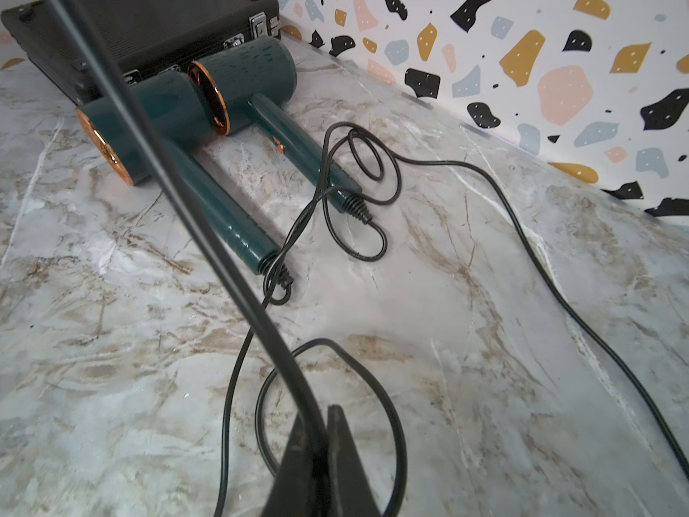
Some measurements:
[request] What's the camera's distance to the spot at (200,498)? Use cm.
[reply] 19 centimeters
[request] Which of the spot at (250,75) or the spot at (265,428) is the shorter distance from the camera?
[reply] The spot at (265,428)
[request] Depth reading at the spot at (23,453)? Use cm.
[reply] 18 centimeters
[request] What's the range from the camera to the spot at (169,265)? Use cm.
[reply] 26 centimeters
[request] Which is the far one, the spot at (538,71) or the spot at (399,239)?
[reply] The spot at (538,71)
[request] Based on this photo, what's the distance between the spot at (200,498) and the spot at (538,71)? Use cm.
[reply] 52 centimeters
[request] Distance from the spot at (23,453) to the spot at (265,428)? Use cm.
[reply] 17 centimeters
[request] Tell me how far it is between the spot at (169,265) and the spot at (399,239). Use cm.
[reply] 23 centimeters
